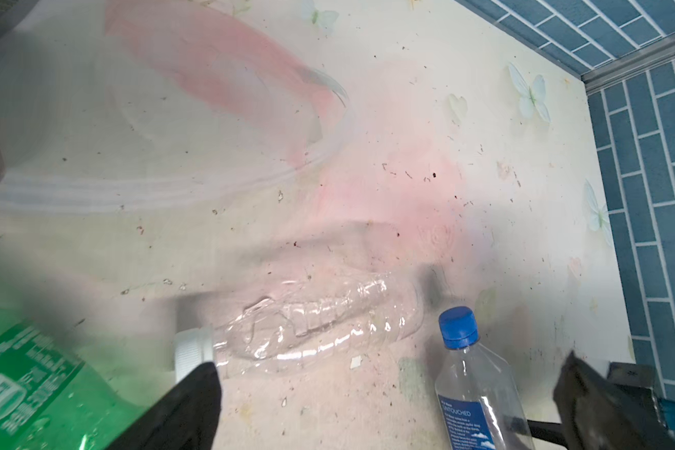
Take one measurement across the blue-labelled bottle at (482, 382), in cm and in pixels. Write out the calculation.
Actual size ≈ 6.2 cm
Edges: (437, 395), (511, 375)
Apparent size = √((511 − 437)² + (395 − 375)²) = 77 px
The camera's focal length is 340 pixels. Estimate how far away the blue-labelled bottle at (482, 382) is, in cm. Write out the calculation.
Distance = focal length × actual size / apparent size = 340 × 6.2 / 77 = 27.4 cm
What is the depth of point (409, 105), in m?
0.38
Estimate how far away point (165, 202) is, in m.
0.22
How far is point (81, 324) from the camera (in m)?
0.19
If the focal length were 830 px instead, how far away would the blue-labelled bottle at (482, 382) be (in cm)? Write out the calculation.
Distance = focal length × actual size / apparent size = 830 × 6.2 / 77 = 66.8 cm
